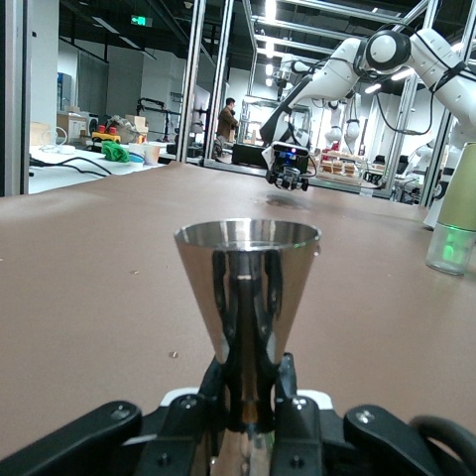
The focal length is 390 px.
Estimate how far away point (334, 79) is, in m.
1.126
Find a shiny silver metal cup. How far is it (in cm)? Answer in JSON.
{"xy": [246, 265], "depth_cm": 9.7}
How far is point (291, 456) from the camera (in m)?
0.087
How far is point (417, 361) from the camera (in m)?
0.360
